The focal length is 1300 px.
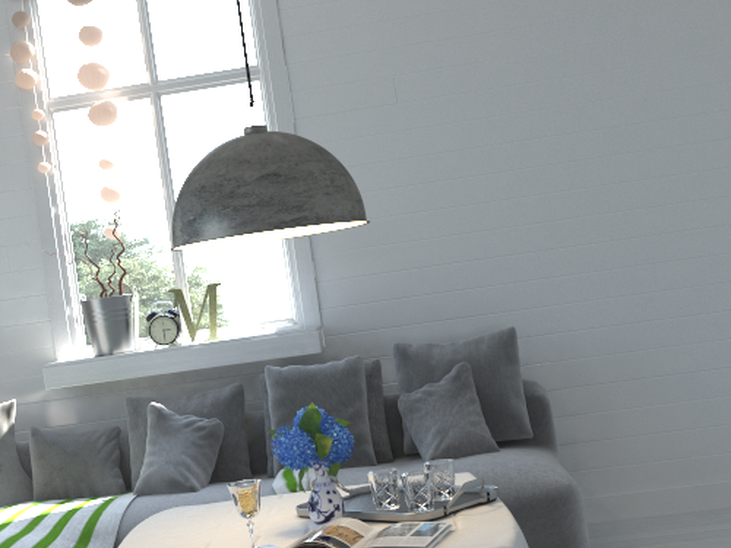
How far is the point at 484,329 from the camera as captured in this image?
698 centimetres

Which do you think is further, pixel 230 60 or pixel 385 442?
pixel 230 60

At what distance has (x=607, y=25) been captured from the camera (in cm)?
697

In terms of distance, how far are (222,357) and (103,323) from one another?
2.20 feet

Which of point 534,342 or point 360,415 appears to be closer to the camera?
point 360,415

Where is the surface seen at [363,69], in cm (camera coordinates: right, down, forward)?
(-2, -110, 701)

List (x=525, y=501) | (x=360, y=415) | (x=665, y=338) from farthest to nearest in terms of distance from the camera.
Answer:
(x=665, y=338), (x=360, y=415), (x=525, y=501)

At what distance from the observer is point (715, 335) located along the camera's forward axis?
22.8 ft

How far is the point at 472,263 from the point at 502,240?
0.20 m

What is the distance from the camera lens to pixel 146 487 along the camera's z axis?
6.17 metres

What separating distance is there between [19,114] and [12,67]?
0.85 feet

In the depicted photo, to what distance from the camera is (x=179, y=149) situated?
7.11 meters

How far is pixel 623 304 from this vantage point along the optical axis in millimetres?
6958

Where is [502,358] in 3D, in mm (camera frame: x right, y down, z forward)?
(677, 424, 6517)

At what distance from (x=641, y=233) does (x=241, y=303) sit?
216 centimetres

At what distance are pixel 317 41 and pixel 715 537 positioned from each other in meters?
3.24

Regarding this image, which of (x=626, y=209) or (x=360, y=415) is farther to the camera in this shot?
(x=626, y=209)

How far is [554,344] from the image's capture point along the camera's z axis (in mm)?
6970

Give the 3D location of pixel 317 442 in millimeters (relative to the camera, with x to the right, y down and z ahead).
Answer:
(-139, 490, 3761)

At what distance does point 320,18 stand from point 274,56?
322 millimetres

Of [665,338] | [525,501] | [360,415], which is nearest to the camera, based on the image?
[525,501]

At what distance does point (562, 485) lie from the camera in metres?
5.63

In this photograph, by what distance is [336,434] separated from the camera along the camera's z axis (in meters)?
3.79
